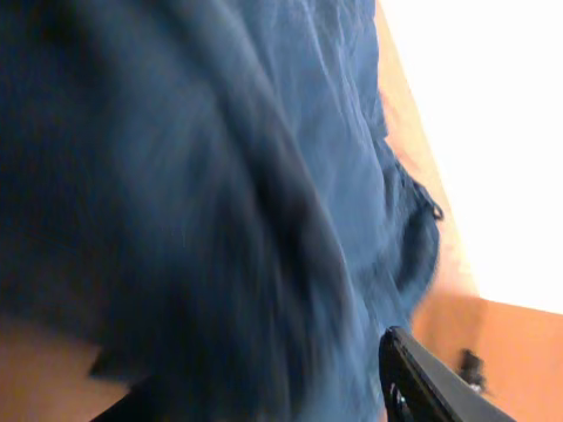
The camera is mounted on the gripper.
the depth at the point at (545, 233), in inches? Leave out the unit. 26.8
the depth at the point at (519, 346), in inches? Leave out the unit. 40.5
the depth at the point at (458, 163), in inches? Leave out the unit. 23.2
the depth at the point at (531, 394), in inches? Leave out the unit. 37.9
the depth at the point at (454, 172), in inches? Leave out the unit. 24.2
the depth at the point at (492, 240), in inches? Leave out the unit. 30.4
